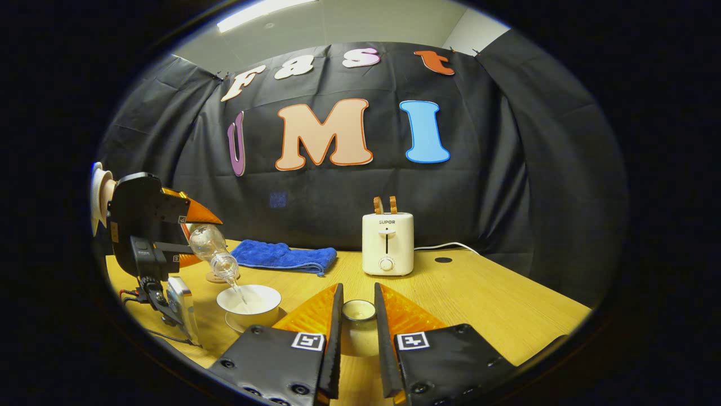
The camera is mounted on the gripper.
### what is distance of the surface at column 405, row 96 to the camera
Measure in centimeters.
It's 60.8 cm away.

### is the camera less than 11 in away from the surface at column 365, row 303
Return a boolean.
true

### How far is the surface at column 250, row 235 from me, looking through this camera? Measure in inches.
It's about 28.6 in away.

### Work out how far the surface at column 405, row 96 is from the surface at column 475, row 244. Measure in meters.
Around 0.732 m.

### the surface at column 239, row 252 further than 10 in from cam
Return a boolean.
true

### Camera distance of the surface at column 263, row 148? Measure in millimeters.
Approximately 661 mm.

